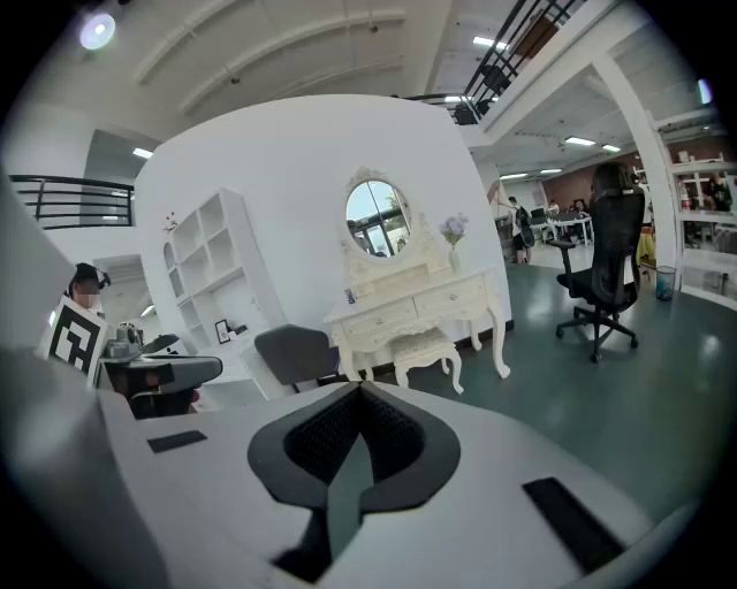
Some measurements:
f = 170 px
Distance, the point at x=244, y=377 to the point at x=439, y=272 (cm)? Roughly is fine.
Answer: 135
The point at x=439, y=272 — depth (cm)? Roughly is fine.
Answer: 108
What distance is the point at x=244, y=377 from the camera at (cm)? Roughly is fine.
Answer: 84
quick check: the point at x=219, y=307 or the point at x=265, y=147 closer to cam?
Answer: point at x=265, y=147
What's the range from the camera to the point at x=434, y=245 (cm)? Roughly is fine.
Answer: 118
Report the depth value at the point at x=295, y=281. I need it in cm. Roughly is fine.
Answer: 130
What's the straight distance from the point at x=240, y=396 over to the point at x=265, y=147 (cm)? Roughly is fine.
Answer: 198
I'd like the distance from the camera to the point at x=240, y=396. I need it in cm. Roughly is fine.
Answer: 104
